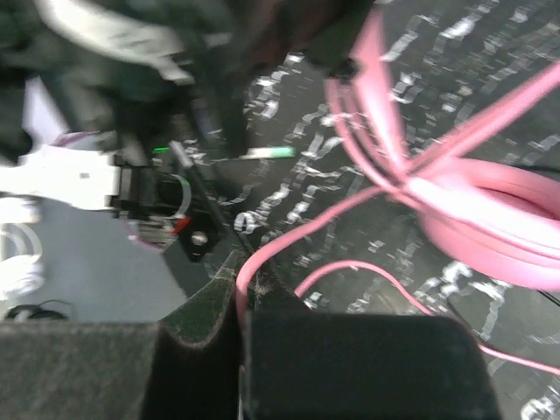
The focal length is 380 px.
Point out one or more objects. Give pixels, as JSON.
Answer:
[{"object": "pink cord", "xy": [261, 254]}]

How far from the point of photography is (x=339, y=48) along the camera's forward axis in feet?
0.580

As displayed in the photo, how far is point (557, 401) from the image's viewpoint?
334 mm

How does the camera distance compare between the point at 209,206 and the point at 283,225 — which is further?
the point at 209,206

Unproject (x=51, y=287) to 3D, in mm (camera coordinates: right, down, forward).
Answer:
(-432, 146, 697)

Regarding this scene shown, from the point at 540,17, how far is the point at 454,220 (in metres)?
0.288

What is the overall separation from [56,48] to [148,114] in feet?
0.101

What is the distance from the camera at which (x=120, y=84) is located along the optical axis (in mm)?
97

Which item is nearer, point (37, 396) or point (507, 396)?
point (37, 396)

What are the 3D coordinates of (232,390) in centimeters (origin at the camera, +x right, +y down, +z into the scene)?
(-0.8, 2.9, 6.0)

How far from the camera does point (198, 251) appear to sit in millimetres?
536

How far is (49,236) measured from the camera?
2.356 ft

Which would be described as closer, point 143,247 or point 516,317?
point 516,317

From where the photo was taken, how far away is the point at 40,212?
739mm

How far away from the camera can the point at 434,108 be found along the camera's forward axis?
40.8 cm

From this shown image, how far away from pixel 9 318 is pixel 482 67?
33.10 inches

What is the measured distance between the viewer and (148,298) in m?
0.578

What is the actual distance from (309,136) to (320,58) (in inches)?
11.27
